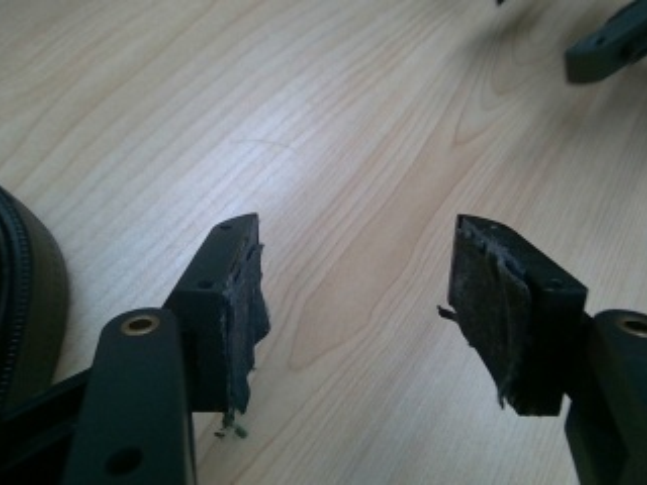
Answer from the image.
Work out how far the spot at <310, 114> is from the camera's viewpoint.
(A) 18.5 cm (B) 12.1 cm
(A) 18.5 cm

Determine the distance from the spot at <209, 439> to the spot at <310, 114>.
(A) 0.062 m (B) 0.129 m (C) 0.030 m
(B) 0.129 m

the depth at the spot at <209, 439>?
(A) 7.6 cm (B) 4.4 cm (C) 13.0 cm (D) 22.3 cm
(C) 13.0 cm

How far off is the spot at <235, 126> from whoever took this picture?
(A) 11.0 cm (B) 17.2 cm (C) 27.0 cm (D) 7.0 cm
(B) 17.2 cm

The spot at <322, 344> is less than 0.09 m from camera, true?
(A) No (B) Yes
(A) No

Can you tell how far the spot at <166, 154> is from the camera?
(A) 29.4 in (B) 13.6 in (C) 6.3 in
(C) 6.3 in

